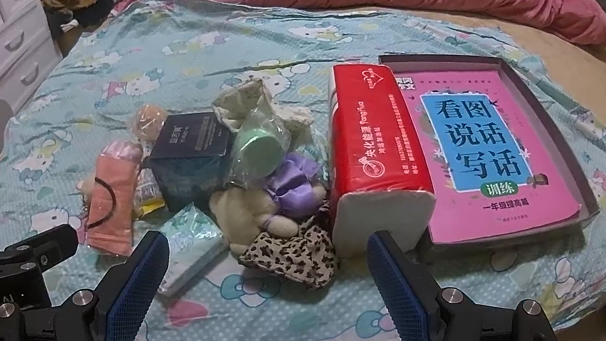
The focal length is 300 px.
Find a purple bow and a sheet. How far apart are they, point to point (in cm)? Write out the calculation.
Purple bow: pixel (288, 184), depth: about 25.0 cm
Sheet: pixel (245, 338), depth: about 21.1 cm
Gap across the image: about 12.9 cm
Depth gap = 25.0 - 21.1 = 3.9 cm
Straight-line distance = sqrt(gap across the image^2 + depth gap^2) = sqrt(12.9^2 + 3.9^2) = 13.5 cm
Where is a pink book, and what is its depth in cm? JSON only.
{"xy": [499, 184], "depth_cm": 25.4}
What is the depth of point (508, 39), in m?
0.51
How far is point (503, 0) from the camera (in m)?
0.56
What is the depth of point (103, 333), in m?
0.06
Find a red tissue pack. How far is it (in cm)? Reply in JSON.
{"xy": [380, 178], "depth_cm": 19.8}
